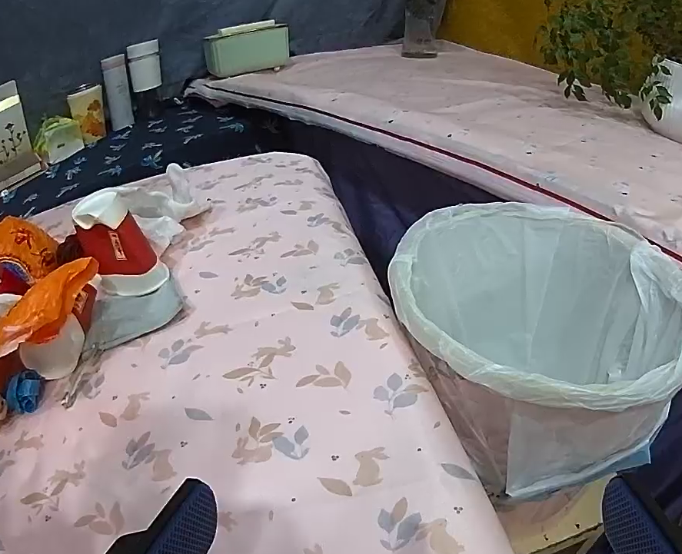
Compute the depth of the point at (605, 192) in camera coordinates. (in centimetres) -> 43.0
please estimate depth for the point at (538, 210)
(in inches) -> 17.1
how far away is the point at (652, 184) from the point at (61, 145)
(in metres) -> 1.111
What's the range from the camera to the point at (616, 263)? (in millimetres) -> 398
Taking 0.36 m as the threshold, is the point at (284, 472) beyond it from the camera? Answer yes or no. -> no
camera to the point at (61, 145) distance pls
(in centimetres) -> 92.2
